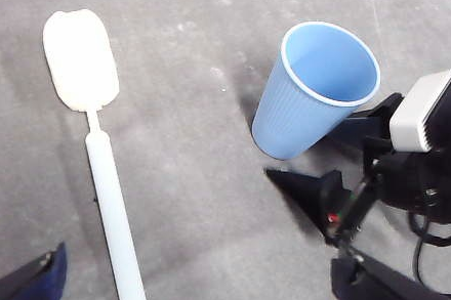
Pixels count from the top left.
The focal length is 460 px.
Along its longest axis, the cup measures 11.8 cm.
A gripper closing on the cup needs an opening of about 7.3 cm.
